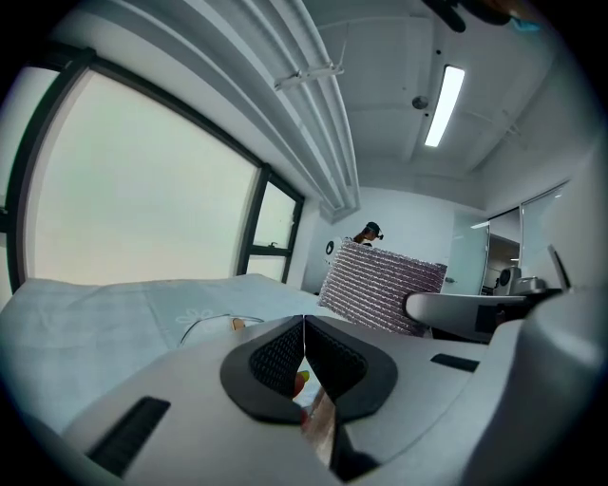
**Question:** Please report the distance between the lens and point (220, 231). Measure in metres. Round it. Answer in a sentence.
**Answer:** I'd say 1.1 metres.

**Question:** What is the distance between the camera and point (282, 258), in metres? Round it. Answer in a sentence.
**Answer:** I'd say 2.1 metres.

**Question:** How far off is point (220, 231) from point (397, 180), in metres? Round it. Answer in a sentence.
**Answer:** I'd say 3.2 metres.

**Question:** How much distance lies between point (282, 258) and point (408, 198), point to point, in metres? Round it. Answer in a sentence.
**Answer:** I'd say 2.6 metres.

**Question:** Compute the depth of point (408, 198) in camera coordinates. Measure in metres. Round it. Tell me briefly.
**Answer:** Approximately 2.4 metres.

